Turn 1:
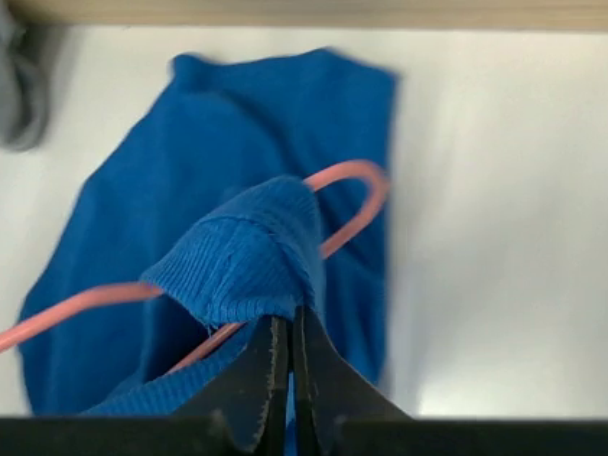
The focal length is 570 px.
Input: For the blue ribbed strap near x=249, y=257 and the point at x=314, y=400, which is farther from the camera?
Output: The blue ribbed strap near x=249, y=257, I'd say.
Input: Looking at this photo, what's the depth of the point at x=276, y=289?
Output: The point at x=276, y=289 sits about 0.142 meters away.
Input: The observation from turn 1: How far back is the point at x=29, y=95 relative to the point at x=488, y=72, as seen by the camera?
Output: 0.155 meters more distance.
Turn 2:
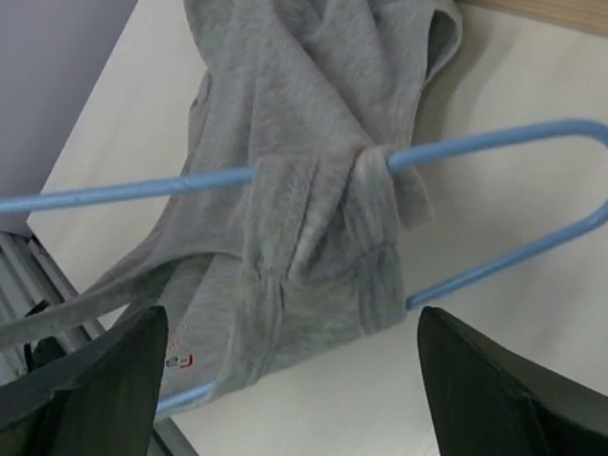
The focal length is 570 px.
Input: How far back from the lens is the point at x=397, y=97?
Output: The point at x=397, y=97 sits about 0.315 meters away.
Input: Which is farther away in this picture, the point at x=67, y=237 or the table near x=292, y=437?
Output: I think the point at x=67, y=237.
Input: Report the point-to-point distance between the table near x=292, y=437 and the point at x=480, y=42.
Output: I'd say 0.257 meters.
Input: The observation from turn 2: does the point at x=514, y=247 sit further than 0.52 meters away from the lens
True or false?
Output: False.
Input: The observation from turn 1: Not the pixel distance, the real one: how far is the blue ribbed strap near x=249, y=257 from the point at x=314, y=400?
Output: Just about 0.061 meters.
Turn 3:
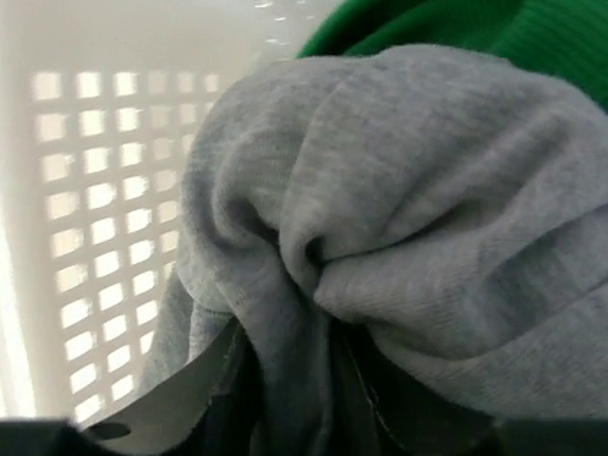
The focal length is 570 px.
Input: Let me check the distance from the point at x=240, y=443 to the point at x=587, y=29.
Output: 0.110 meters or so.
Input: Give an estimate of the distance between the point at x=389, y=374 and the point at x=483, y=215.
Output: Somewhere around 0.035 meters.
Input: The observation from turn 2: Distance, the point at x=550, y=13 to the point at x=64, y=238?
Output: Roughly 0.481 meters.
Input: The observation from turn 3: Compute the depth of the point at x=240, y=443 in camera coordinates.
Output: It's 0.104 meters away.
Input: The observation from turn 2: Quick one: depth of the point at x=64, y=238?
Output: Somewhere near 0.574 meters.
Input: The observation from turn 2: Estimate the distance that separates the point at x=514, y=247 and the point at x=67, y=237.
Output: Somewhere around 0.450 meters.
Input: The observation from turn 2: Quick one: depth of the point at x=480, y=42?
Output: About 0.331 meters.
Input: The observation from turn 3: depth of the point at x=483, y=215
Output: It's about 0.107 meters away.
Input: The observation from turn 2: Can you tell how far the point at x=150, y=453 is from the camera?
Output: The camera is 0.404 meters from the point at x=150, y=453.
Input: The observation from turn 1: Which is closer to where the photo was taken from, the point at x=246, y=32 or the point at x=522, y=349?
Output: The point at x=522, y=349 is nearer.
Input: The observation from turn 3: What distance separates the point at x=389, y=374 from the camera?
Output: 0.098 meters, roughly.
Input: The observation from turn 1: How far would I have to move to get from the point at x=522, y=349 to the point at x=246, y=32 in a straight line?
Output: Approximately 0.230 meters.
